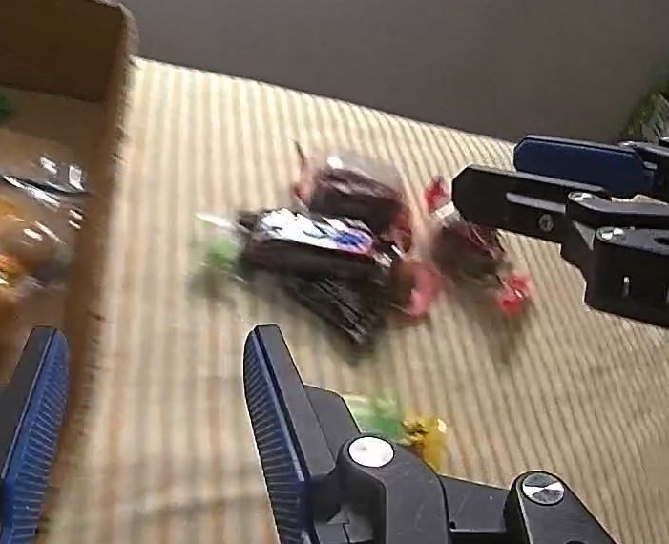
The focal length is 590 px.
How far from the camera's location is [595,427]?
303 millimetres

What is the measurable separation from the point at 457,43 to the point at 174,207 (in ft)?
2.042

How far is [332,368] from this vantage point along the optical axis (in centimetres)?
25.7

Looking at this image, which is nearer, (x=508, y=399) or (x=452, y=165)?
(x=508, y=399)

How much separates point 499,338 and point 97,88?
0.259m

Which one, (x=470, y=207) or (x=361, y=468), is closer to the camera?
(x=361, y=468)

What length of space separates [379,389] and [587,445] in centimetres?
13.2

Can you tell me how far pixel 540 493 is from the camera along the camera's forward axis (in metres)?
0.080

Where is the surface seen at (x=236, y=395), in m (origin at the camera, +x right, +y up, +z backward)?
(-0.037, -0.049, -0.228)

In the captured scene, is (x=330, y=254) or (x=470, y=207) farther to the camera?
(x=330, y=254)

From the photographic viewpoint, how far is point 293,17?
0.685 metres

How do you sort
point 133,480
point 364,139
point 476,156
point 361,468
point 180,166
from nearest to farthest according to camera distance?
point 361,468 → point 133,480 → point 180,166 → point 364,139 → point 476,156

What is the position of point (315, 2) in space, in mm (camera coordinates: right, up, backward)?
(-11, 329, -677)

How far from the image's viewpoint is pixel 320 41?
720 millimetres

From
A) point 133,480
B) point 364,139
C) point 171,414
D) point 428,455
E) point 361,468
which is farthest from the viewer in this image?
point 364,139

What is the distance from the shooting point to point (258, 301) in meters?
0.262

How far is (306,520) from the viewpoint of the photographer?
0.077 m

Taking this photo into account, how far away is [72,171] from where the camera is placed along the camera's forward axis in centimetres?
25.4

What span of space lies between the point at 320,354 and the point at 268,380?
0.156 metres

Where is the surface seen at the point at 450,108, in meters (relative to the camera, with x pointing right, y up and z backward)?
(0.183, 0.235, -0.854)

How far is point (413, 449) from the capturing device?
0.237 m

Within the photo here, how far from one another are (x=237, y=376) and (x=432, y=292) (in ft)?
0.392

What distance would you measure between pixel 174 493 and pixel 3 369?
7.5cm
